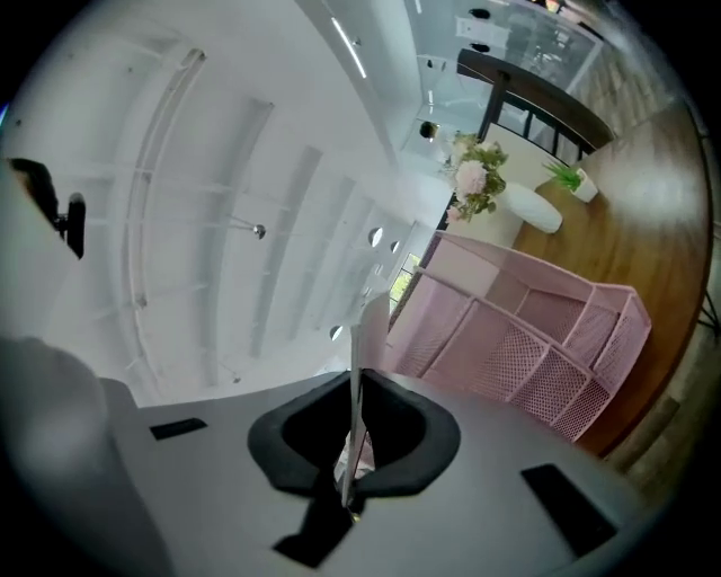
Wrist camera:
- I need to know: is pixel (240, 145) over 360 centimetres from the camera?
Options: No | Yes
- No
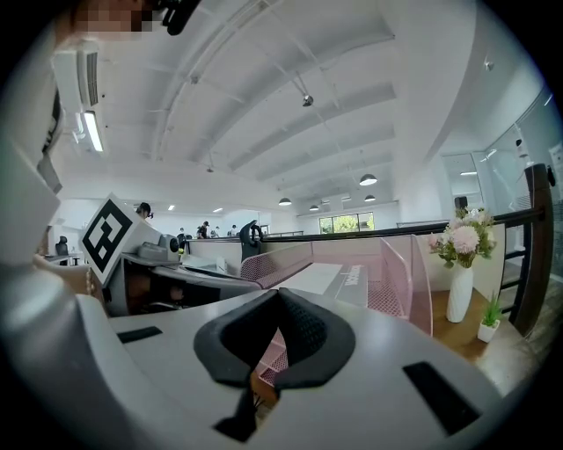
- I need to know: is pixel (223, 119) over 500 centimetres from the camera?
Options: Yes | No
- No
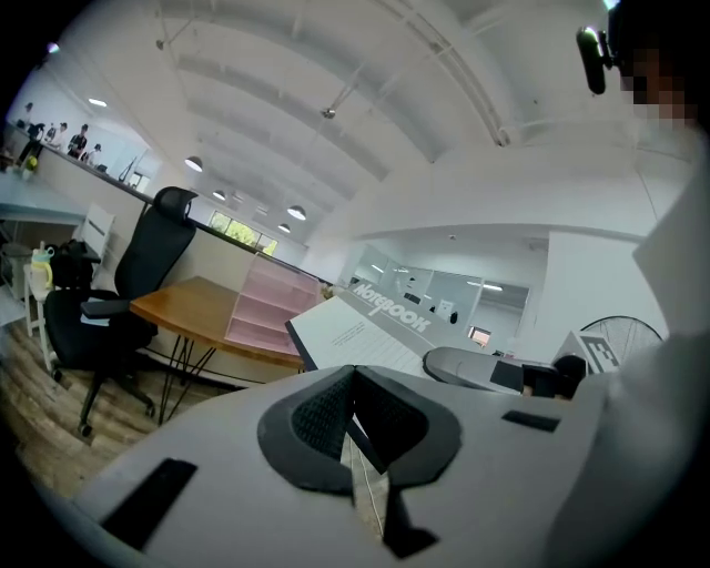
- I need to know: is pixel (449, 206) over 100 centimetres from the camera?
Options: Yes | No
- Yes
